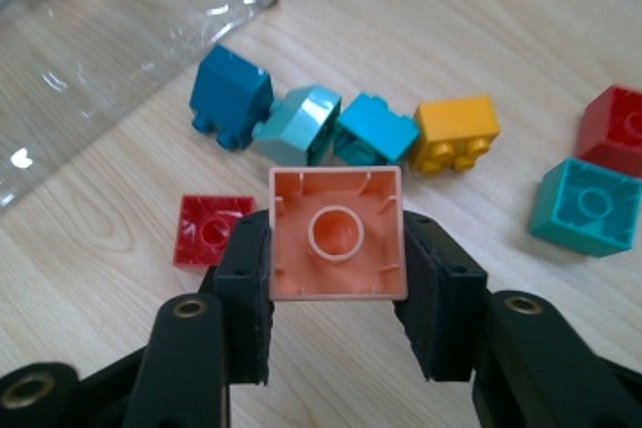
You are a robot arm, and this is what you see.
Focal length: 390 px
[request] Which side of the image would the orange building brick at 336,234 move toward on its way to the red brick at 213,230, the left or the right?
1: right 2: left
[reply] 2
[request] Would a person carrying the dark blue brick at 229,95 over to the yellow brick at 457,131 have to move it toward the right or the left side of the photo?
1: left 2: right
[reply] 2
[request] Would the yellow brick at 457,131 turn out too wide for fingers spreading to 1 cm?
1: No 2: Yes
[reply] 2
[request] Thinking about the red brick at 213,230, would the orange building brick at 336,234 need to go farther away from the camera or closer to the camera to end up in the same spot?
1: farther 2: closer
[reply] 1
